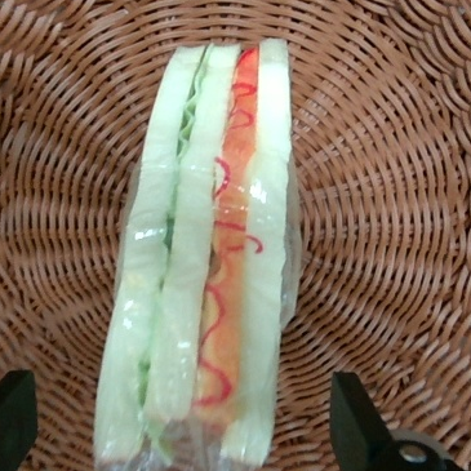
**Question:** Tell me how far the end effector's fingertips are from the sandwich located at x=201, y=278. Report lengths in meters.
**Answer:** about 0.041m

